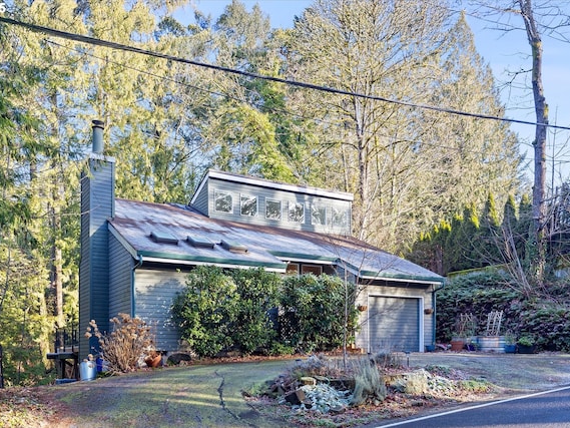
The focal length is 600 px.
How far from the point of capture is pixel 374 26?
25.6 metres

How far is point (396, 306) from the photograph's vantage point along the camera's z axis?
63.3 ft

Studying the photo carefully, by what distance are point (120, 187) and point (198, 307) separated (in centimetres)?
1296

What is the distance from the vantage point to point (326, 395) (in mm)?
9396

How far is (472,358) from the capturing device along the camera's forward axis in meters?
14.8

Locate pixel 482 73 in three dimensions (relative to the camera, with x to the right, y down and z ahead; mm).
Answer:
(12934, -9193, 39411)

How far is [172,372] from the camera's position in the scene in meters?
11.9

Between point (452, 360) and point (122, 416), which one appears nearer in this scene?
point (122, 416)

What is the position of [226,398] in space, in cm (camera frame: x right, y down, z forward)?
(-90, 287, 932)

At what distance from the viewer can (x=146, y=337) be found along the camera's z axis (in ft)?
43.1

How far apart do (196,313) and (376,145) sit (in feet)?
54.0

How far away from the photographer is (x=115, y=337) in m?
12.6

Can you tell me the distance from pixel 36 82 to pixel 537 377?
36.4ft

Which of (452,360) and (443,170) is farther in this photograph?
(443,170)

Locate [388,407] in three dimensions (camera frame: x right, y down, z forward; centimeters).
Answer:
(160, 300, 933)

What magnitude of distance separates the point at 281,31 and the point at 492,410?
29654 millimetres

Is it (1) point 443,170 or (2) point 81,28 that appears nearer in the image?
(2) point 81,28

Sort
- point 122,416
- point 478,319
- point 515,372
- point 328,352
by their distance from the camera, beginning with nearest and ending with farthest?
point 122,416 < point 515,372 < point 328,352 < point 478,319

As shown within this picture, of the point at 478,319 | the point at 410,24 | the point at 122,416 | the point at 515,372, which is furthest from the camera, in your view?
the point at 410,24

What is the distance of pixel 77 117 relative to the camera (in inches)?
949

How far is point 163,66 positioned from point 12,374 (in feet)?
48.1

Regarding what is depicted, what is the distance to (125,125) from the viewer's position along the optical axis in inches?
1023

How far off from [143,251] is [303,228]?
933 cm
